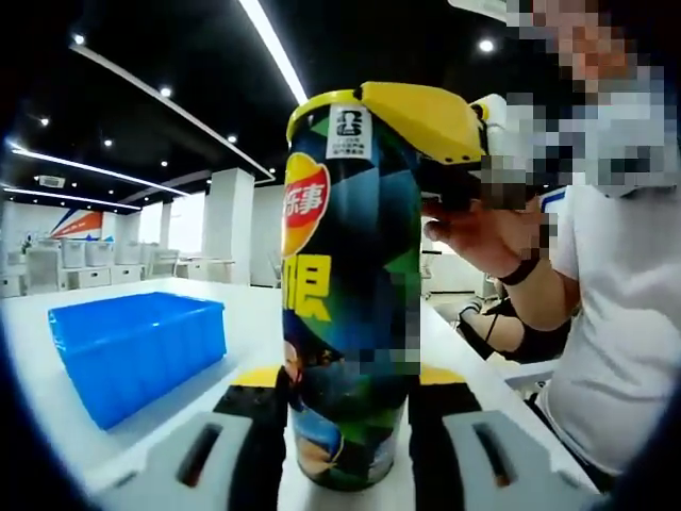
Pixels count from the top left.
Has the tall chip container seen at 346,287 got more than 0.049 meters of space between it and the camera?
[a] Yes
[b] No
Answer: [a] Yes
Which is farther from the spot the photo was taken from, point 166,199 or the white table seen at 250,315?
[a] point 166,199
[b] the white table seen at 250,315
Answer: [a] point 166,199
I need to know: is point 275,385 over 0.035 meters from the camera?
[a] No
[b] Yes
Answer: [b] Yes
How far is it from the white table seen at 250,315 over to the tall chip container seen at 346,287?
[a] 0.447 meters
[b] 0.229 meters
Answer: [a] 0.447 meters
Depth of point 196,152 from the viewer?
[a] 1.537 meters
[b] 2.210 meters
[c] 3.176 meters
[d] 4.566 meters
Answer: [c] 3.176 meters
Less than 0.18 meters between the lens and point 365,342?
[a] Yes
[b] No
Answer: [a] Yes
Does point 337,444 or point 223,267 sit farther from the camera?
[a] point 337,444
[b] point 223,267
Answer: [b] point 223,267
